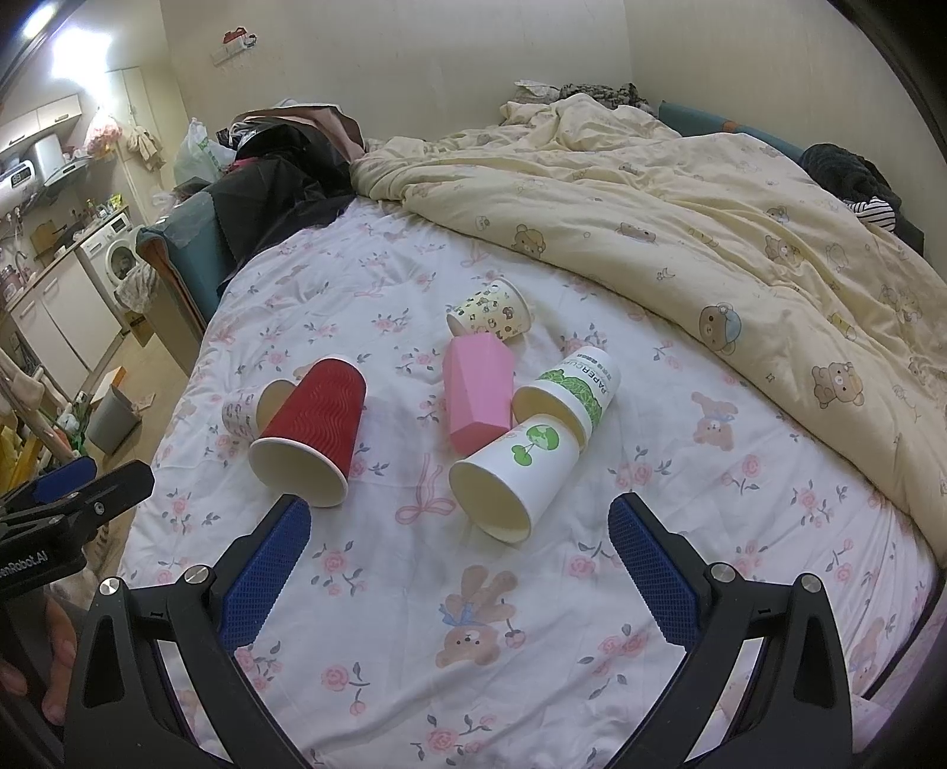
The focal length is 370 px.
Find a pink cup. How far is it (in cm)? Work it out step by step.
Location: (478, 361)
Edges: (445, 394), (512, 394)
Size in the image = 512 − 445 = 67 px
Real size ≈ 5.5 cm
Depth = focal length × real size / size in the image = 370 × 5.5 / 67 = 30.4 cm
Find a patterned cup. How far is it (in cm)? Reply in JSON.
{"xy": [300, 455], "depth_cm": 24.4}
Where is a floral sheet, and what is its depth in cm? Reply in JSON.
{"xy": [356, 666], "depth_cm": 19.4}
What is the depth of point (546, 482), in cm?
22.6
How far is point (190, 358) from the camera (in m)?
0.837
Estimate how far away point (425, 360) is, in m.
0.401
